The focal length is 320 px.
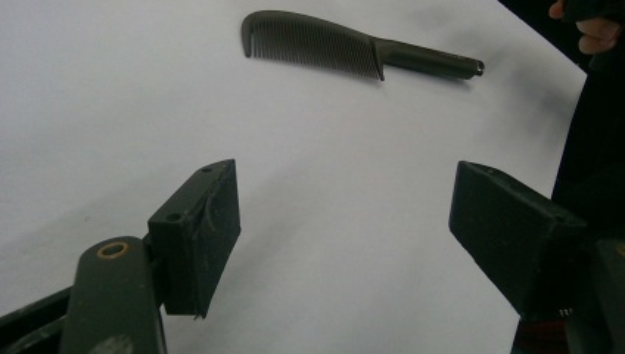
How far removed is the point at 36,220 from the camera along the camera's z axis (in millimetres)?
118

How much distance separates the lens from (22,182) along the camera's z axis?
123 millimetres

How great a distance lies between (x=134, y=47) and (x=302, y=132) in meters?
0.105

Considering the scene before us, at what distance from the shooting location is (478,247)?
0.293 ft

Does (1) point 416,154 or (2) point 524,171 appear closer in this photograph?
(1) point 416,154

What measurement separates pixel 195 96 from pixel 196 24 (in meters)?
0.063

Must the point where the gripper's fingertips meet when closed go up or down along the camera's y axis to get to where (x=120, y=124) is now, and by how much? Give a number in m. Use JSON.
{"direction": "up", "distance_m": 0.027}

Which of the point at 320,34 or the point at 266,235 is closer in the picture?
the point at 266,235

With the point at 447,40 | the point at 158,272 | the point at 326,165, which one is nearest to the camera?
the point at 158,272

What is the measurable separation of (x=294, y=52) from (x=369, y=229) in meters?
0.134

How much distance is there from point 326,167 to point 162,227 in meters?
0.128

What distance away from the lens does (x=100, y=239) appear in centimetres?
12.3

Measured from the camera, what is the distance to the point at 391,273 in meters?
0.168

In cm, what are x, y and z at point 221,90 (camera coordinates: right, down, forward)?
(-5.3, -5.0, 18.6)

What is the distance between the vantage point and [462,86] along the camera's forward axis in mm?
300

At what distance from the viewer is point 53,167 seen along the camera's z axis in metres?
0.130

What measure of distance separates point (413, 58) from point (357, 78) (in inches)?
2.39

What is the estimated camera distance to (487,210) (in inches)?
3.37

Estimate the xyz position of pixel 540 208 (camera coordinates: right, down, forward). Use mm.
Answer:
(51, 7, 71)

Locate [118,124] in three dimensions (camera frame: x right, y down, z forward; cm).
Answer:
(-9.2, -2.5, 15.0)

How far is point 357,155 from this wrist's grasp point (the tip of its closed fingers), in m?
0.093

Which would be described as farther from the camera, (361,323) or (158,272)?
(361,323)

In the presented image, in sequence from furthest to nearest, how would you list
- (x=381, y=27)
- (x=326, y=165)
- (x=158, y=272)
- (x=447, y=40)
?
(x=447, y=40) > (x=381, y=27) > (x=326, y=165) > (x=158, y=272)

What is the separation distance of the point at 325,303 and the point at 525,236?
9.5cm

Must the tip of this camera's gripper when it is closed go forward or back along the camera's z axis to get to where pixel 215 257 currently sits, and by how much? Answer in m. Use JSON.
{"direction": "back", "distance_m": 0.030}

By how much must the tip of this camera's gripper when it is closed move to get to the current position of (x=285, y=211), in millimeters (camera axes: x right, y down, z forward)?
(-24, 15, 50)

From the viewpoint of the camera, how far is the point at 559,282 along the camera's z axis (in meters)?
0.070
